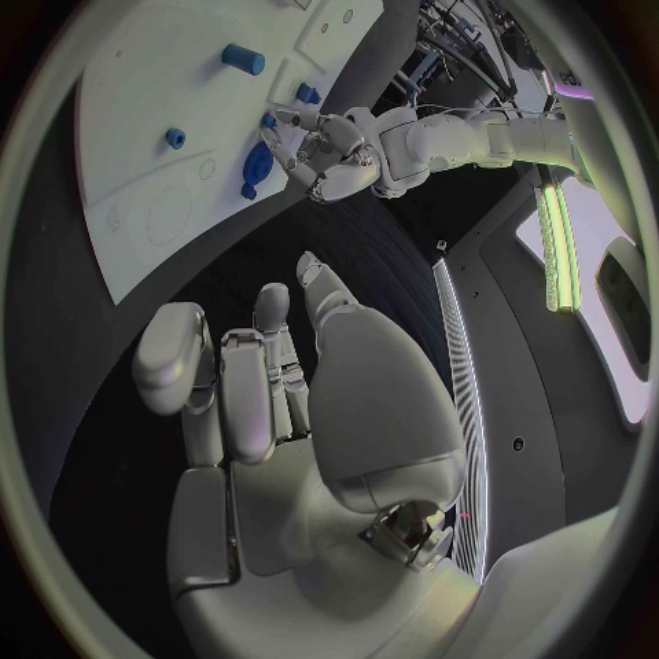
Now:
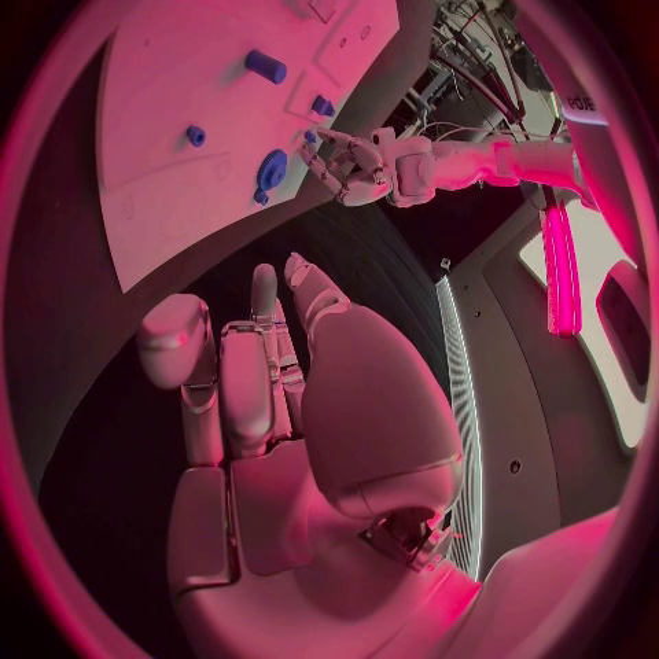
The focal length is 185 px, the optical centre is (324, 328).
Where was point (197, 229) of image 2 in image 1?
[184, 232]
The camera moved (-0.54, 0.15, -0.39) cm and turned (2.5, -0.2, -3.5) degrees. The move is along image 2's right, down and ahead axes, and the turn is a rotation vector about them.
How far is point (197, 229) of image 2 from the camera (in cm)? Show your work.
Match in image 1: (184, 232)
Lens distortion: too large to triangulate
Depth ≈ 17.0 cm
